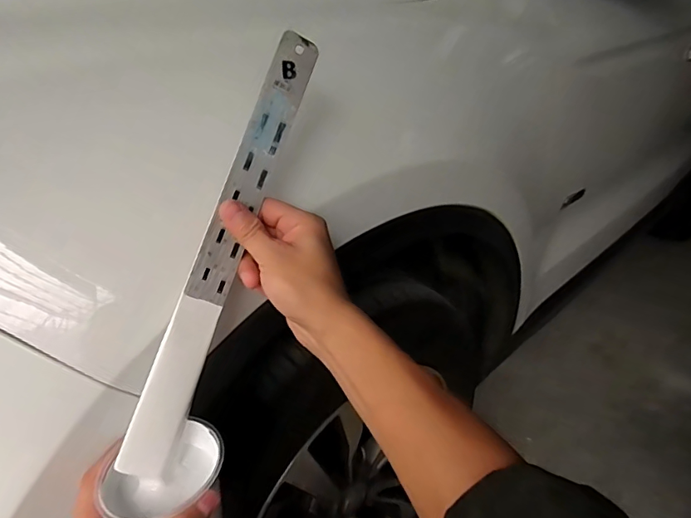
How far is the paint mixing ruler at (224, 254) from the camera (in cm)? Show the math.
Edge pixels: (306, 39), (136, 477)
Physical size ~ 35.1 cm
Size in pixels = sqrt((306 - 136)**2 + (477 - 39)**2) = 470 px
Focal length ~ 480 px
Depth = focal length * physical size / size in pixels = 480 * 35.1 / 470 = 35.8 cm
